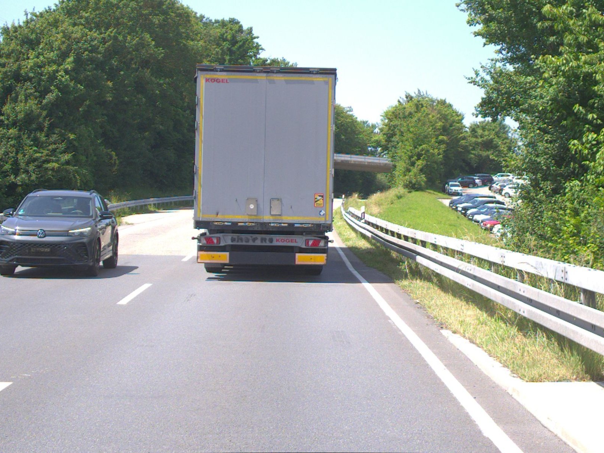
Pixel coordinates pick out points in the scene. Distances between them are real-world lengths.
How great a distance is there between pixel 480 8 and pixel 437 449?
2338cm

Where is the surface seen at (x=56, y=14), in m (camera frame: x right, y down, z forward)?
(-14.48, -12.44, 76.22)

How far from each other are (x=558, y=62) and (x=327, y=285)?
8.23 m

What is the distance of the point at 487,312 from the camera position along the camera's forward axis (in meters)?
15.7

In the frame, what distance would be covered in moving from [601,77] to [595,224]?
138 inches

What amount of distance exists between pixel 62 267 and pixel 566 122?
1111 cm

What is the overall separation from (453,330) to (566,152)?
1409 cm

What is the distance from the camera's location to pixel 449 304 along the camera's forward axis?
17.4 metres

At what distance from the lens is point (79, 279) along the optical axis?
22.5 m

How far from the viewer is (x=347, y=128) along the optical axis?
2308cm

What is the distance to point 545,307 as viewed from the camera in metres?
12.0

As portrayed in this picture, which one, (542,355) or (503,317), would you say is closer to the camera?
(542,355)

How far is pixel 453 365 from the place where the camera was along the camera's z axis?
1176 cm

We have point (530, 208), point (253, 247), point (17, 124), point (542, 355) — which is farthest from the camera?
point (17, 124)

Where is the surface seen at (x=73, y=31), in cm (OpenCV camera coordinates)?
(-1325, -1124, 7487)

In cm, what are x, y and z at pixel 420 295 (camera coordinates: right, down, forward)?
(186, 107, 2033)

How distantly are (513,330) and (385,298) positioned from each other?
6.69 metres

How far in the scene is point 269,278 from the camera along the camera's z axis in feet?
77.6

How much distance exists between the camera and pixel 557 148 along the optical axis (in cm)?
2829

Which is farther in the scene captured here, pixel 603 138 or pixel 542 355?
pixel 603 138

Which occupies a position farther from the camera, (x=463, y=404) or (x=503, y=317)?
(x=503, y=317)

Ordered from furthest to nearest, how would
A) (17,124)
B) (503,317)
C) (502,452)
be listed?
1. (17,124)
2. (503,317)
3. (502,452)

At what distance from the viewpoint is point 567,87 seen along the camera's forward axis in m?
26.7
